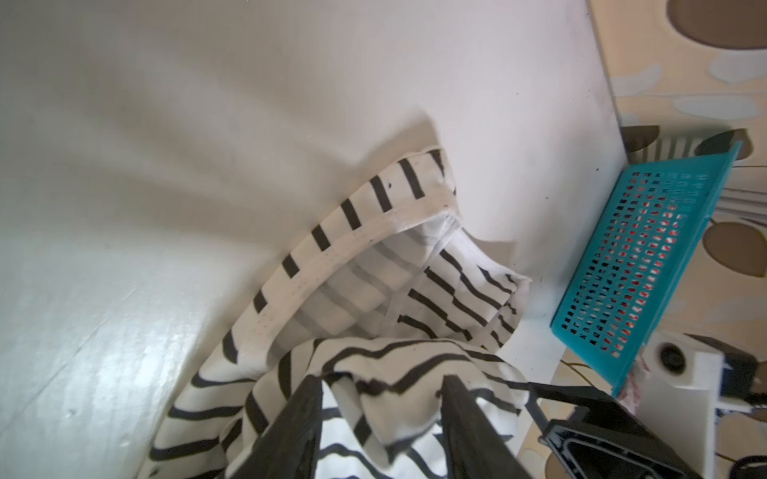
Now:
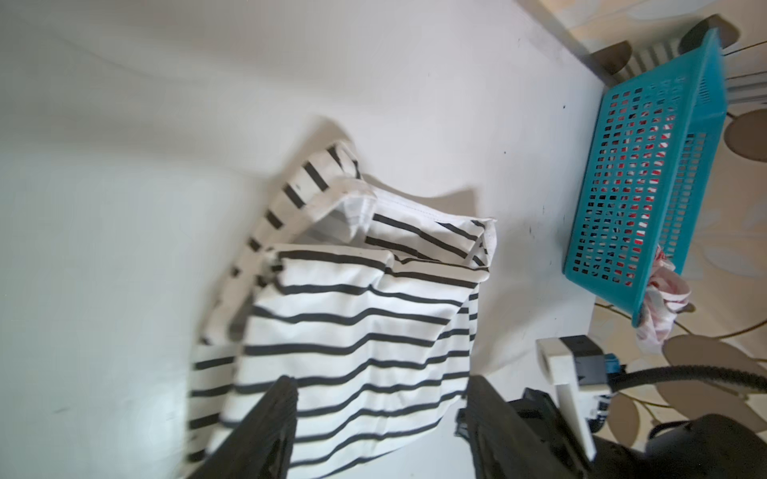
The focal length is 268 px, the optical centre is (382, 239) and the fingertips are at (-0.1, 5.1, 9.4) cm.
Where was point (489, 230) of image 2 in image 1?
[522, 289]
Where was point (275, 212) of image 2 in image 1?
[355, 205]
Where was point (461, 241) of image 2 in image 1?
[496, 292]
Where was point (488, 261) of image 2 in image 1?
[514, 323]
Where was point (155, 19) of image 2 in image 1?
out of view
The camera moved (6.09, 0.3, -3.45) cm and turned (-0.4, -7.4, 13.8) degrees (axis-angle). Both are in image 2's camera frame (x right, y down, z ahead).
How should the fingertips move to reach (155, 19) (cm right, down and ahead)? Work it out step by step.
Match in image 1: out of view, so can't triangulate
Depth by eye ~ 12.5 cm
Right of the camera ~ -10.6 cm
Down from the camera ~ -9.6 cm
From the fingertips = (right, down, depth) - fingertips = (-10.6, -9.6, 12.5) - (-0.1, 5.1, 9.4) = (-10.5, -14.7, 3.1) cm
Between the fingers? no
